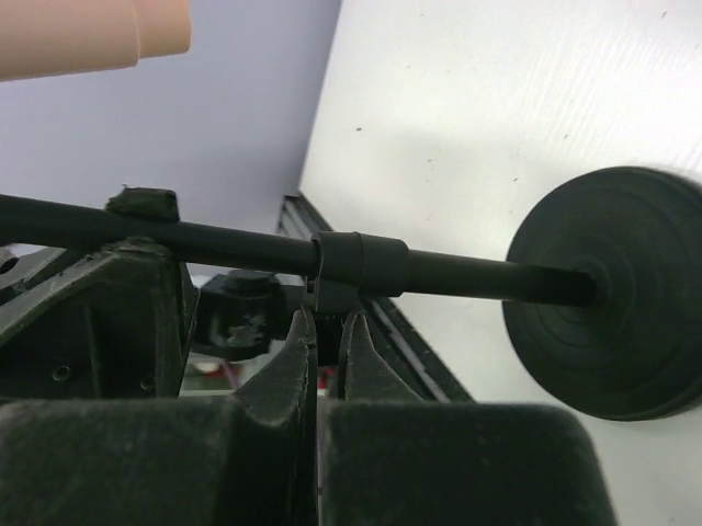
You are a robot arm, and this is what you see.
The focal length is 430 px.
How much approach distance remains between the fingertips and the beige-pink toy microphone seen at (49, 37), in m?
0.056
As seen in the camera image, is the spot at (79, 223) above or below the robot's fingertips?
Above.
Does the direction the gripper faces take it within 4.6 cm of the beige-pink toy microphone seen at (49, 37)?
Nope.
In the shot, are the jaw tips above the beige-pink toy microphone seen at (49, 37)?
Nope.
